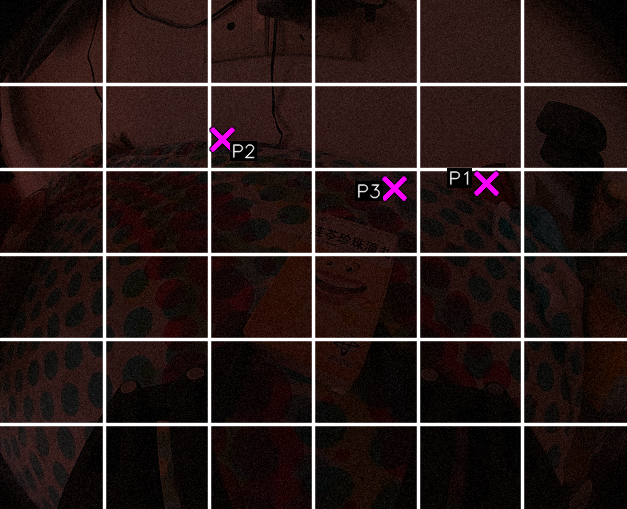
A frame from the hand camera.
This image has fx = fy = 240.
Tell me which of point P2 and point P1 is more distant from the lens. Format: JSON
{"answer": "point P2"}
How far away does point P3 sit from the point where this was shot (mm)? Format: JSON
{"answer_mm": 216}
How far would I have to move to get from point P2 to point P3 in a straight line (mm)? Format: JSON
{"answer_mm": 225}
